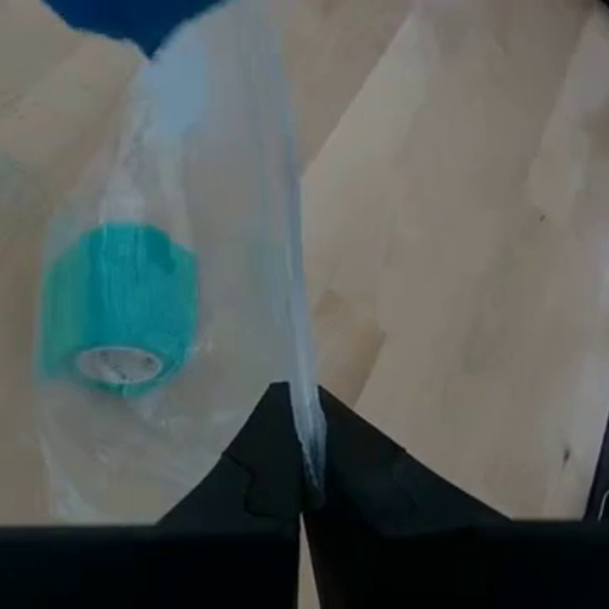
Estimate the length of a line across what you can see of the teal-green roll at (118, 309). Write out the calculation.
Real size ≈ 7.1 cm
Edges: (113, 392), (124, 222)
Size in pixels = √((124 − 113)² + (392 − 222)²) = 170 px
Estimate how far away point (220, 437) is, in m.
0.237
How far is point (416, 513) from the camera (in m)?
0.057
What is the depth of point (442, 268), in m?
0.321
